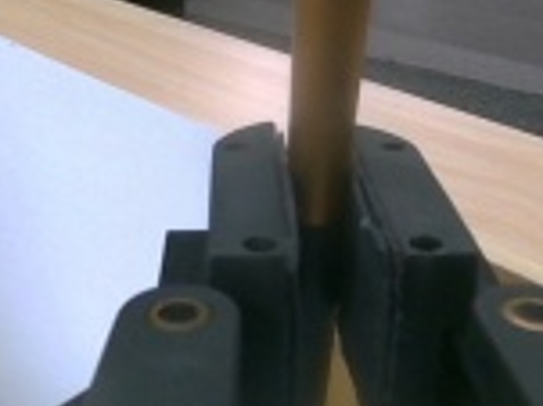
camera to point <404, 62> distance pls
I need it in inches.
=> Around 65.2 inches.
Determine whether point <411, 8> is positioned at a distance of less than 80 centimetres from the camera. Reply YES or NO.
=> NO.
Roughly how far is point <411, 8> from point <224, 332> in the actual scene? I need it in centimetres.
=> Around 167.7 centimetres.
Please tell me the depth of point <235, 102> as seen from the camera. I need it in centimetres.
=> Around 42.5 centimetres.
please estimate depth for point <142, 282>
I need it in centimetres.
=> Around 30.4 centimetres.
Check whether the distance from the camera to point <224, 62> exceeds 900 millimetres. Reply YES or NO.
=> NO.
